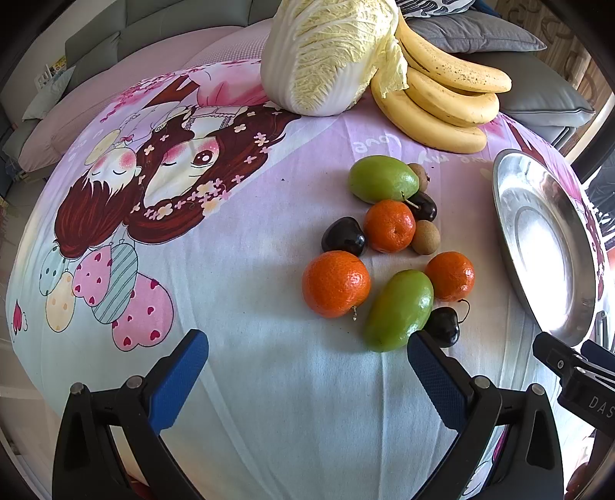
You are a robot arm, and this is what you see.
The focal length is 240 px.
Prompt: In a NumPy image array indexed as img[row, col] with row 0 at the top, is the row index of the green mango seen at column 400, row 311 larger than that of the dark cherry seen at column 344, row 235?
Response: Yes.

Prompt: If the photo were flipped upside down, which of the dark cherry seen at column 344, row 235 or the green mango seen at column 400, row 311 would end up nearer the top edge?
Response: The green mango.

